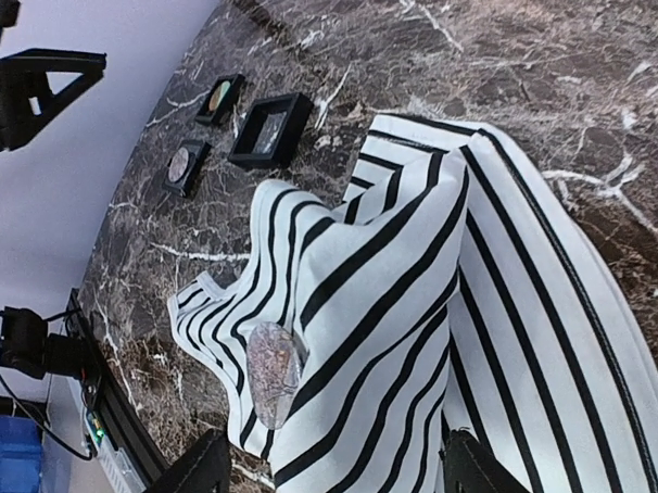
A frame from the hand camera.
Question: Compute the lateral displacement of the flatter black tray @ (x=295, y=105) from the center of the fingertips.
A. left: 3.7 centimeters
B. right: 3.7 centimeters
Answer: A. left: 3.7 centimeters

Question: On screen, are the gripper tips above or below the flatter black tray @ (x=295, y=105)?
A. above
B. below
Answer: B. below

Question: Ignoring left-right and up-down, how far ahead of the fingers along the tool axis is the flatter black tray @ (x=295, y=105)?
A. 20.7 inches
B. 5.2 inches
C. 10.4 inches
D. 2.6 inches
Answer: C. 10.4 inches

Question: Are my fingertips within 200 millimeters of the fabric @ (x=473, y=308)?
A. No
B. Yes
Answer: B. Yes

